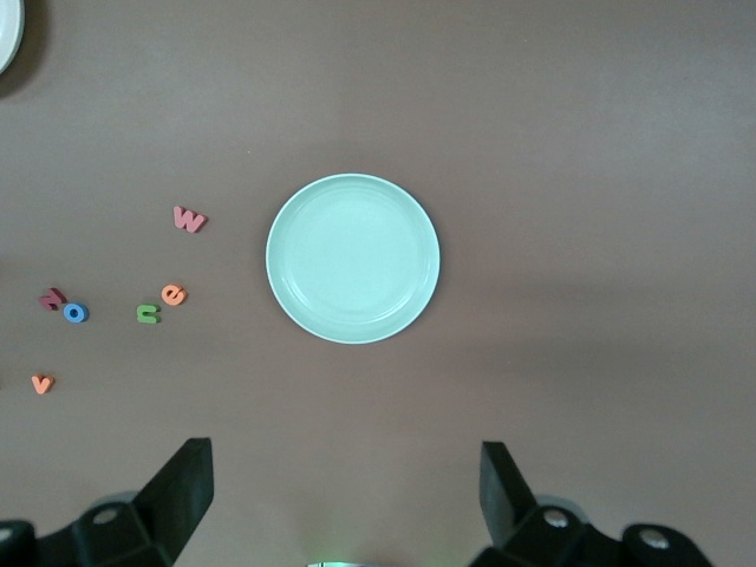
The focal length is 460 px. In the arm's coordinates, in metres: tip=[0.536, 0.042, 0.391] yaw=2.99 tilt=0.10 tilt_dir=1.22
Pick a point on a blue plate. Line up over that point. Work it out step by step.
Blue plate: pixel (352, 256)
Going straight down, the gripper lands at: (375, 264)
Offset right in the image ≈ -0.027 m
Offset up in the image ≈ 0.010 m
Image right, in the arm's axes = (cos(yaw), sin(yaw)) = (cos(2.99), sin(2.99)) = (-0.989, 0.151)
Image up, in the arm's axes = (-sin(yaw), cos(yaw)) = (-0.151, -0.989)
Move = offset right × image right + offset up × image up = -0.027 × (-0.989, 0.151) + 0.010 × (-0.151, -0.989) = (0.025, -0.014) m
New position = tip + move = (0.536, 0.042) + (0.025, -0.014) = (0.561, 0.028) m
Length of the move = √(0.025² + (-0.014)²) = 0.029 m
Lined up before the move (within 0.02 m)? 0.029 ≥ 0.02, so no
